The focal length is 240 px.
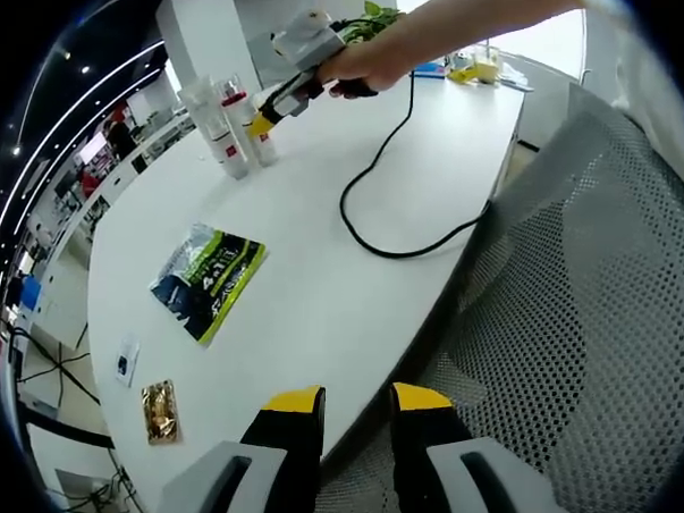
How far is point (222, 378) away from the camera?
0.163 metres

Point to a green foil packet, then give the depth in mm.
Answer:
[207, 279], 229 mm

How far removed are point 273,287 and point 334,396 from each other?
10.8 cm

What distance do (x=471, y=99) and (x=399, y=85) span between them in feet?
0.743

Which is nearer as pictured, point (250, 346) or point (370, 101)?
point (250, 346)

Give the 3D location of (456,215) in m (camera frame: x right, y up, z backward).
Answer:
(0.115, 0.044, -0.220)

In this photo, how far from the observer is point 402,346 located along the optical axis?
0.156m

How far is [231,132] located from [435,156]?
300 mm

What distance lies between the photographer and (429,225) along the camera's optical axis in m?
0.218

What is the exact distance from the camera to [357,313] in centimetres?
17.8

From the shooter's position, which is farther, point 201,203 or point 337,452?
point 201,203

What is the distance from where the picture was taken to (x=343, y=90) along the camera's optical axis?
10.84 inches

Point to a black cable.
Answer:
[348, 223]

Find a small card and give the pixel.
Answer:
(127,361)

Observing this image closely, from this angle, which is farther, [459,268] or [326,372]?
[459,268]

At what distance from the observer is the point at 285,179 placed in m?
0.315

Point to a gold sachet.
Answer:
(159, 412)

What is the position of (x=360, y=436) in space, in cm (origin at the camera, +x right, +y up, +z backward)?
(1.1, -12.2, -13.0)

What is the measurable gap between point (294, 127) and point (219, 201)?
0.787 feet

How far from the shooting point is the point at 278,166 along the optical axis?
0.346m

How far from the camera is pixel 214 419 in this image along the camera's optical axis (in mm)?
142
